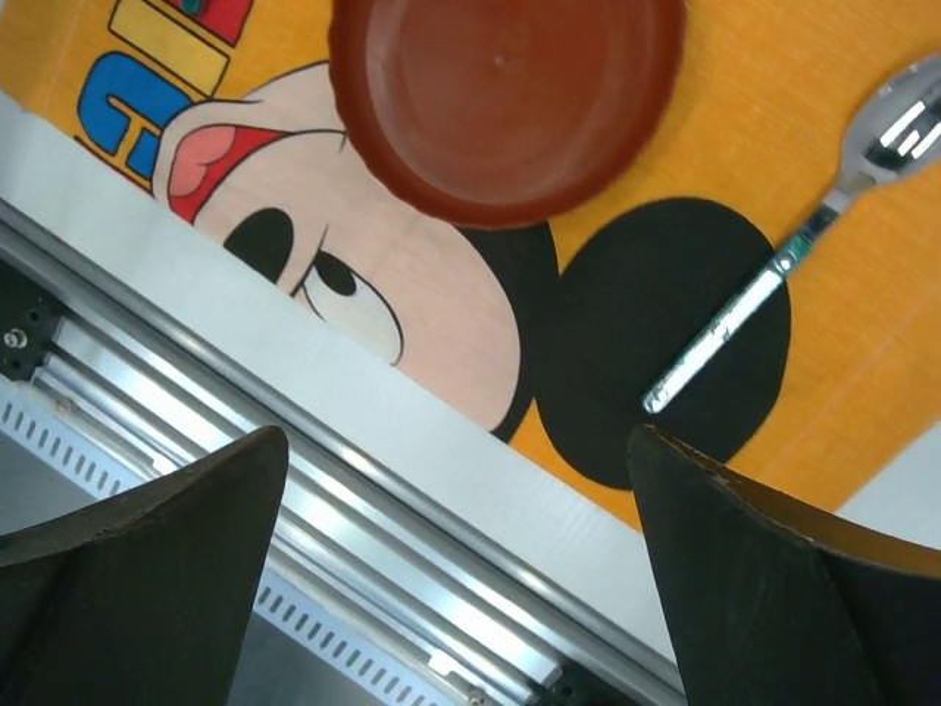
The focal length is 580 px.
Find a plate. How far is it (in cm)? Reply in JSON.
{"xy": [494, 111], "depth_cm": 30.1}
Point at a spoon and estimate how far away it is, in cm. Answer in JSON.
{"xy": [893, 136], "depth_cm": 25.7}
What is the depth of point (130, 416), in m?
0.40
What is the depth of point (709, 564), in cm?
10.2
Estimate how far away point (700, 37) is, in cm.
27.6
